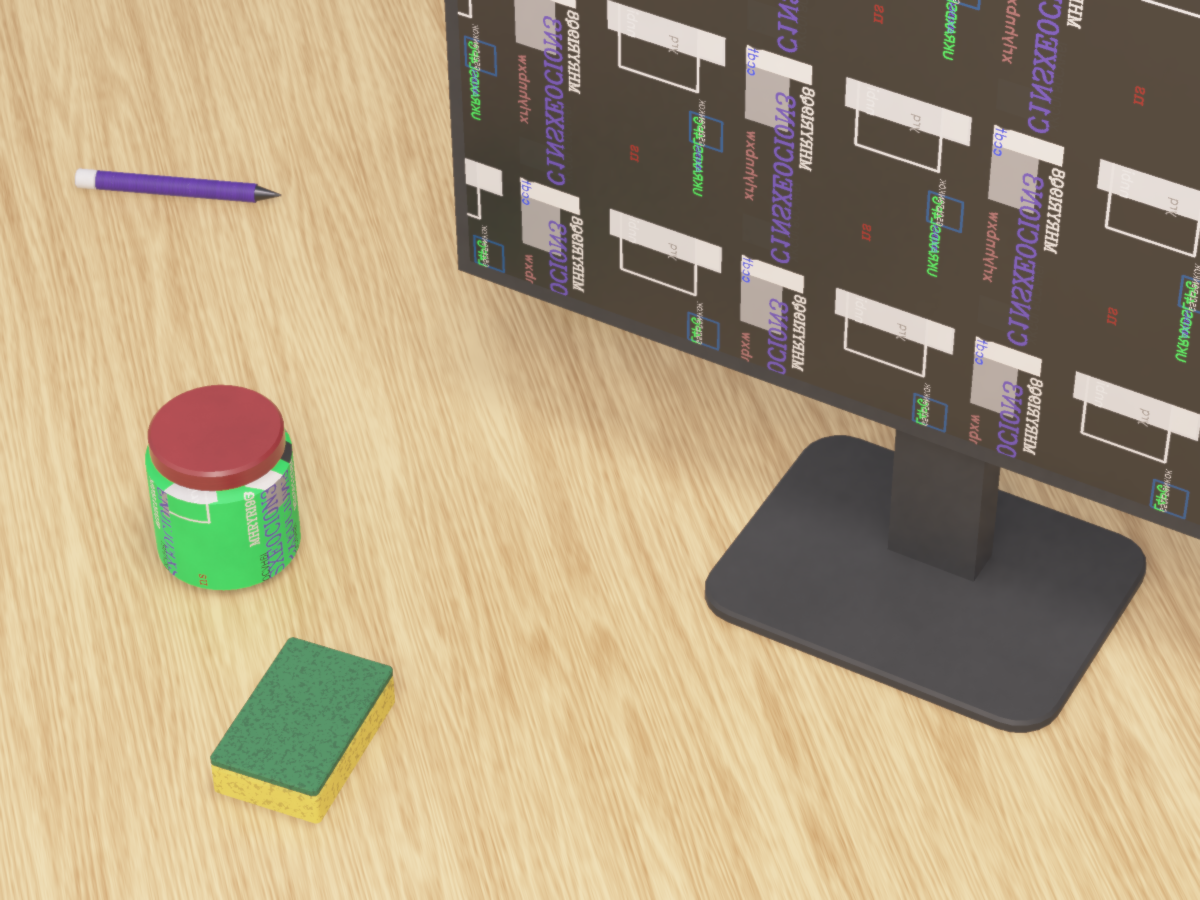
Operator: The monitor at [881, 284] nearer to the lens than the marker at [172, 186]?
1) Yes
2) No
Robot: 1
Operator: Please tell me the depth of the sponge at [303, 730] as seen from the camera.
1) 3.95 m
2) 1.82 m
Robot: 2
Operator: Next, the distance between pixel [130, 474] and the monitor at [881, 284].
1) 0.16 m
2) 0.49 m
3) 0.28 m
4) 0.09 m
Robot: 2
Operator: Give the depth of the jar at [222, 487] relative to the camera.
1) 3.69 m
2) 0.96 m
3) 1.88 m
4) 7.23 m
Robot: 3
